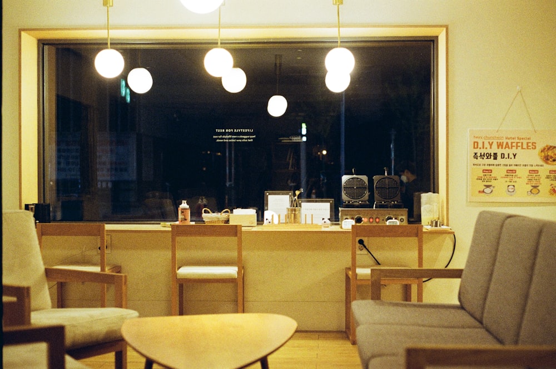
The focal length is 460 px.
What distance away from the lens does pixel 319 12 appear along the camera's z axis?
142 inches

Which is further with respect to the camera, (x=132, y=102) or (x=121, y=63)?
(x=132, y=102)

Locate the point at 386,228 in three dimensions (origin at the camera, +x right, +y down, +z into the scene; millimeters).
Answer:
(716, 289, 3008)

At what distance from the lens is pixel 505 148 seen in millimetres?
3564

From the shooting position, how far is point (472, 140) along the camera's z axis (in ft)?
11.7

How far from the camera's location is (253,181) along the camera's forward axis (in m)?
4.04

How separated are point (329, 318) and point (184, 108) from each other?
2189mm

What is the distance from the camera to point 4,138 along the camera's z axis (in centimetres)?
369

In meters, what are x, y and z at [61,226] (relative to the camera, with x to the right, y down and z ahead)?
(-1.48, 0.29, 3.14)

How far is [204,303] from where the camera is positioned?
3.69 meters

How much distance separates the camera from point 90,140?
4.05 meters

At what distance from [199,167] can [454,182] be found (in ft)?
7.05

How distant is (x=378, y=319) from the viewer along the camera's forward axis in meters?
2.21

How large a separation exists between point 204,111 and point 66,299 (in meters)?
1.95

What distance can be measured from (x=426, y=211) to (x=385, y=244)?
424mm

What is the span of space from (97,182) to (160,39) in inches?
54.4

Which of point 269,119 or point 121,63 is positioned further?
point 269,119

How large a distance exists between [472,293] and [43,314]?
2.16 meters

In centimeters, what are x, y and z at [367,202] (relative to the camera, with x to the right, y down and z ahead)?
(75, 15, 384)

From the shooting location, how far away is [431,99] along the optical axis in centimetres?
389
